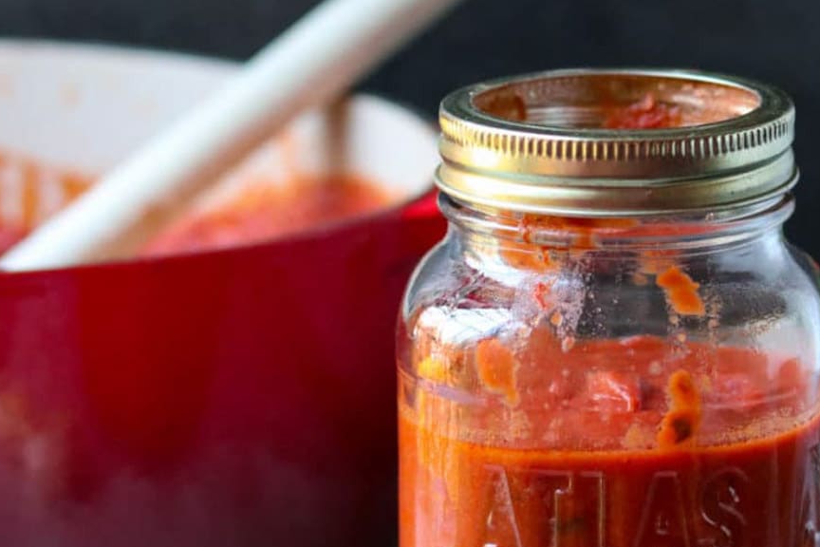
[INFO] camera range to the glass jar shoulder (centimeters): 58.0
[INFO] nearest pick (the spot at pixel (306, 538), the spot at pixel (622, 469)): spot at pixel (622, 469)
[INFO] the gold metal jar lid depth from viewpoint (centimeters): 56.0
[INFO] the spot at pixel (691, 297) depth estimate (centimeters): 58.3
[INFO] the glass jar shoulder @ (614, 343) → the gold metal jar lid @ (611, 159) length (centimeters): 4.0
